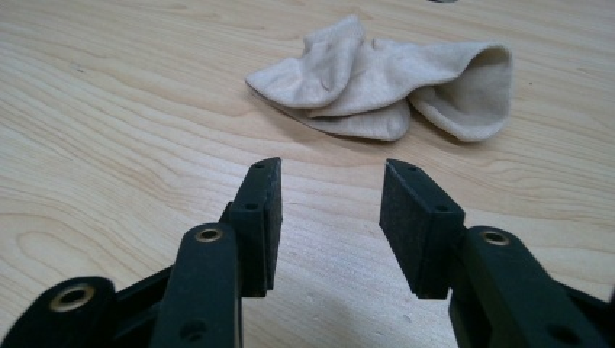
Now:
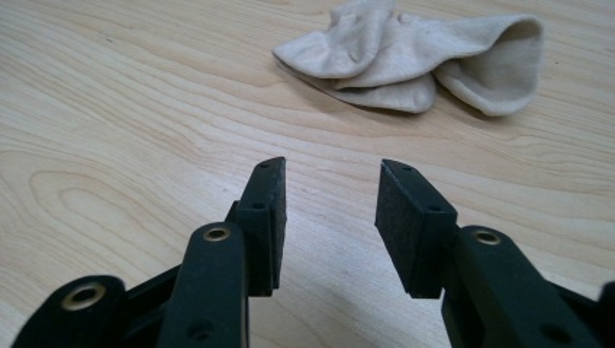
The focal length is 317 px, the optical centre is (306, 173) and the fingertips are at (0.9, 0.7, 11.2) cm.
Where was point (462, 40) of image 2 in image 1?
[433, 66]
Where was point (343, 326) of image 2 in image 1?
out of view
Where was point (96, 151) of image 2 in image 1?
[60, 190]
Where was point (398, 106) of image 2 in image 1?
[371, 135]
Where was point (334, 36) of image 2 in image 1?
[307, 64]
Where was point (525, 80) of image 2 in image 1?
[498, 105]
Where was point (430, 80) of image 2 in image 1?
[403, 106]
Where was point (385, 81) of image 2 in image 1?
[357, 110]
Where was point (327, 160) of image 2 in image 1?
[299, 193]
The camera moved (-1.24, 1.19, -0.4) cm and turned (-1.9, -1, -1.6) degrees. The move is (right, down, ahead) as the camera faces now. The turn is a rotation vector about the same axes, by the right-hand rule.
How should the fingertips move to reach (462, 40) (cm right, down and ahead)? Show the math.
In image 1: (433, 66)
Lens distortion: small
With the camera's turn undone = (433, 66) rotated by (1.9, 1, 1.6) degrees = (444, 57)
Parallax in x = 444 − 462 = -18 px
Pixels from centre = 444 − 306 = 138 px
Depth = (focal length × move right − pixels from centre × move ahead) / parallax = (317 × (-1.24) − 138 × (-0.4)) / (-18) = (-393.08 − (-55.2)) / (-18) = -337.88 / (-18) = 18.8 cm
Right of the camera = (x − centre x) × depth / focal length = (462 − 306) × 18.8 / 317 = 9.3 cm
Down from the camera = (y − centre y) × depth / focal length = (40 − 173) × 18.8 / 317 = -7.9 cm
From the fingertips = (right, down, depth) − fingertips = (9.3, -7.9, 18.8) − (0.9, 0.7, 11.2) = (8.4, -8.6, 7.6) cm
If I closed now, would that point be between the fingertips? no
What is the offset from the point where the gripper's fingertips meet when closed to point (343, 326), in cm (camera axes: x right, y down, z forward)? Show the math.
In image 1: out of view, so can't triangulate
Estimated depth ≈ 12.5 cm
Right of the camera = (x − centre x) × depth / focal length = (343 − 306) × 12.5 / 317 = 1.5 cm
Down from the camera = (y − centre y) × depth / focal length = (326 − 173) × 12.5 / 317 = 6.0 cm
From the fingertips = (right, down, depth) − fingertips = (1.5, 6.0, 12.5) − (0.9, 0.7, 11.2) = (0.6, 5.3, 1.3) cm
If I closed now, would that point be between the fingertips? no
